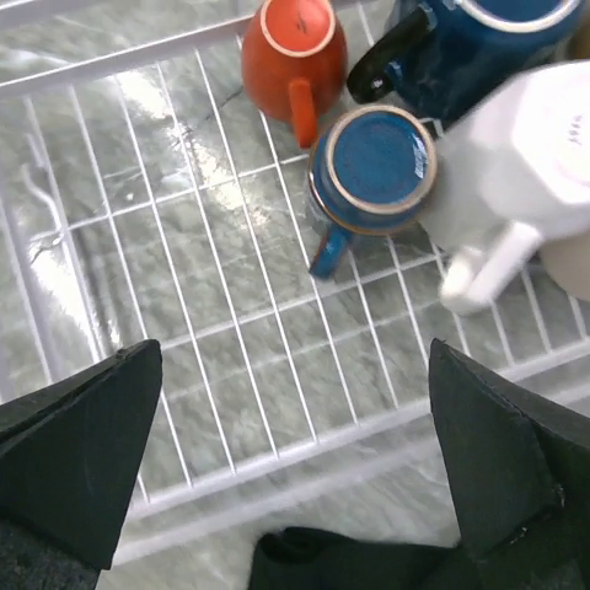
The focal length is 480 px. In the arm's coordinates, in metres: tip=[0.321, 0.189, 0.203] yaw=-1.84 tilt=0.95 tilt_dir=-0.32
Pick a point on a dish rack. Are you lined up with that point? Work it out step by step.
Dish rack: pixel (331, 390)
Going straight down, the gripper lands at: (286, 339)
Gap right in the image ≈ 0.031 m
Gap up in the image ≈ -0.035 m
Image right, in the arm's axes = (cos(yaw), sin(yaw)) = (cos(-1.84), sin(-1.84)) = (-0.266, -0.964)
Image up, in the arm's axes = (-sin(yaw), cos(yaw)) = (0.964, -0.266)
Move = gap right × image right + gap up × image up = 0.031 × (-0.266, -0.964) + (-0.035) × (0.964, -0.266) = (-0.042, -0.021) m
Goal = tip + move = (0.321, 0.189) + (-0.042, -0.021) = (0.279, 0.168) m
Length of the move = √((-0.042)² + (-0.021)²) = 0.047 m
Lined up (within 0.02 m)? 0.047 ≥ 0.02, so no
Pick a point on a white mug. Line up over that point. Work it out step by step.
White mug: pixel (554, 153)
Going straight down, the gripper lands at: (286, 339)
Gap right in the image ≈ 0.104 m
Gap up in the image ≈ 0.077 m
Image right, in the arm's axes = (cos(yaw), sin(yaw)) = (cos(-1.84), sin(-1.84)) = (-0.266, -0.964)
Image up, in the arm's axes = (-sin(yaw), cos(yaw)) = (0.964, -0.266)
Move = gap right × image right + gap up × image up = 0.104 × (-0.266, -0.964) + 0.077 × (0.964, -0.266) = (0.047, -0.121) m
Goal = tip + move = (0.321, 0.189) + (0.047, -0.121) = (0.368, 0.068) m
Length of the move = √(0.047² + (-0.121)²) = 0.130 m
Already lined up (within 0.02 m)? 0.130 ≥ 0.02, so no
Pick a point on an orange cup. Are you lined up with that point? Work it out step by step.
Orange cup: pixel (295, 42)
Going straight down, the gripper lands at: (286, 339)
Gap right in the image ≈ 0.003 m
Gap up in the image ≈ 0.150 m
Image right, in the arm's axes = (cos(yaw), sin(yaw)) = (cos(-1.84), sin(-1.84)) = (-0.266, -0.964)
Image up, in the arm's axes = (-sin(yaw), cos(yaw)) = (0.964, -0.266)
Move = gap right × image right + gap up × image up = 0.003 × (-0.266, -0.964) + 0.150 × (0.964, -0.266) = (0.144, -0.043) m
Goal = tip + move = (0.321, 0.189) + (0.144, -0.043) = (0.465, 0.146) m
Length of the move = √(0.144² + (-0.043)²) = 0.150 m
Lined up (within 0.02 m)? 0.150 ≥ 0.02, so no
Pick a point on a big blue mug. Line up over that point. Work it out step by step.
Big blue mug: pixel (443, 52)
Going straight down, the gripper lands at: (286, 339)
Gap right in the image ≈ 0.076 m
Gap up in the image ≈ 0.145 m
Image right, in the arm's axes = (cos(yaw), sin(yaw)) = (cos(-1.84), sin(-1.84)) = (-0.266, -0.964)
Image up, in the arm's axes = (-sin(yaw), cos(yaw)) = (0.964, -0.266)
Move = gap right × image right + gap up × image up = 0.076 × (-0.266, -0.964) + 0.145 × (0.964, -0.266) = (0.120, -0.112) m
Goal = tip + move = (0.321, 0.189) + (0.120, -0.112) = (0.441, 0.077) m
Length of the move = √(0.120² + (-0.112)²) = 0.164 m
Already lined up (within 0.02 m)? 0.164 ≥ 0.02, so no
